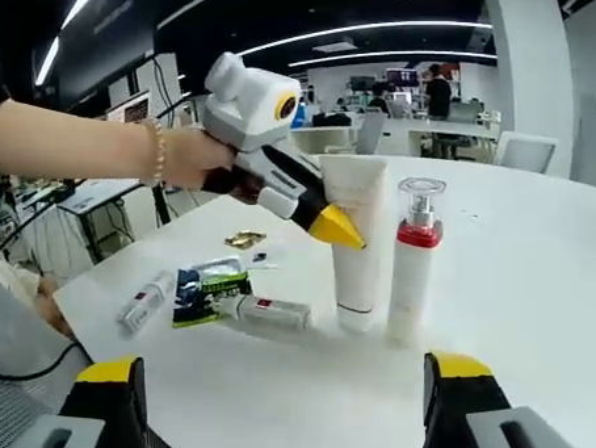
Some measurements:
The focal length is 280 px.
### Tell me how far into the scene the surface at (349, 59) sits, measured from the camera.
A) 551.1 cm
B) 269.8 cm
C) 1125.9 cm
A)

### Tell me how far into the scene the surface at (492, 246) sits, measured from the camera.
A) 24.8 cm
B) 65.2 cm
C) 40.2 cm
C)

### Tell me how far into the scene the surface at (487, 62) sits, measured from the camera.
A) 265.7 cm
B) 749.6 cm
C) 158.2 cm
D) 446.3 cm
D)

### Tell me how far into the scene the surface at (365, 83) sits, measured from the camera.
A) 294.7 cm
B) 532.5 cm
B)

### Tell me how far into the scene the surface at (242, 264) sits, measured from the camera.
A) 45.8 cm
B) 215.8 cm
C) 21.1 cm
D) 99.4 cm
A)

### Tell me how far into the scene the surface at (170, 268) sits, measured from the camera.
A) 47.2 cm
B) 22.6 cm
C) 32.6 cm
A)

